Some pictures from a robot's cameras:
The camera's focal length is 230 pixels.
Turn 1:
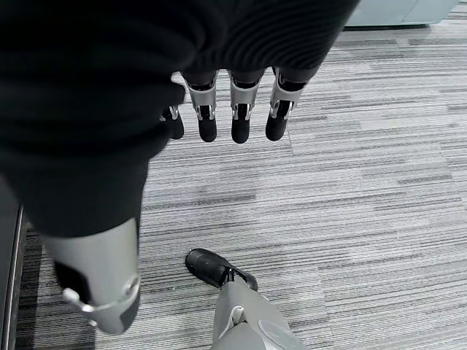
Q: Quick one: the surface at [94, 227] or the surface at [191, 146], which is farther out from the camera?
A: That's the surface at [191, 146].
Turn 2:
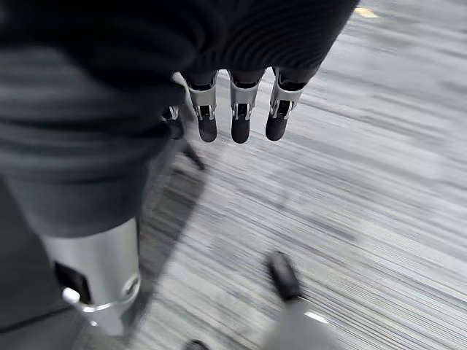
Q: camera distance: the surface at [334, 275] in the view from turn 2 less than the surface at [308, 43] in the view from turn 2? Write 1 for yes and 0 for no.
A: 0
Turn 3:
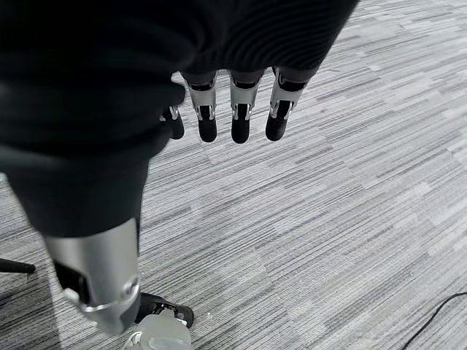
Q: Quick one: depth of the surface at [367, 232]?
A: The surface at [367, 232] sits about 71.3 centimetres away.
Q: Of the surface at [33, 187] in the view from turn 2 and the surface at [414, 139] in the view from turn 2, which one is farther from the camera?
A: The surface at [414, 139] in the view from turn 2, by depth.
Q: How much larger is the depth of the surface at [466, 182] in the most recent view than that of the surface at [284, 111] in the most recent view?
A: Looks like 66.3 centimetres.
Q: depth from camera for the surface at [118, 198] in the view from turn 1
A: 6.2 centimetres.
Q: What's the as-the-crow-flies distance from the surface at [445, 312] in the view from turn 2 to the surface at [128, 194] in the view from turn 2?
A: Roughly 74.3 centimetres.
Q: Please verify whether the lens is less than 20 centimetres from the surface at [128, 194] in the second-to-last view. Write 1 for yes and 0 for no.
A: 1
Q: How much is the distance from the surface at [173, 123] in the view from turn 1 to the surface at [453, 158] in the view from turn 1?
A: 86.7 centimetres or so.
